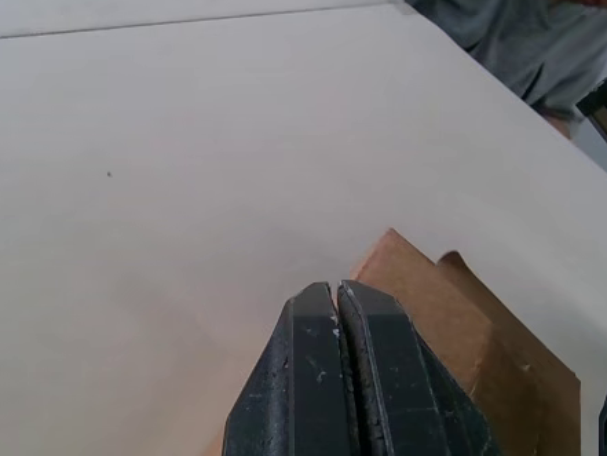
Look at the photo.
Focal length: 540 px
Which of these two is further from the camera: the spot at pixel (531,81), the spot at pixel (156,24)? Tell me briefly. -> The spot at pixel (531,81) sits farther back.
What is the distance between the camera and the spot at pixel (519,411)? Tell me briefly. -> Roughly 118mm.
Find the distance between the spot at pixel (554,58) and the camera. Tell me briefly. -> 950mm.
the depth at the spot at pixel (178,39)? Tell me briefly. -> Maybe 292mm.
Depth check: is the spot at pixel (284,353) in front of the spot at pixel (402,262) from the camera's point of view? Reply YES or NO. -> YES
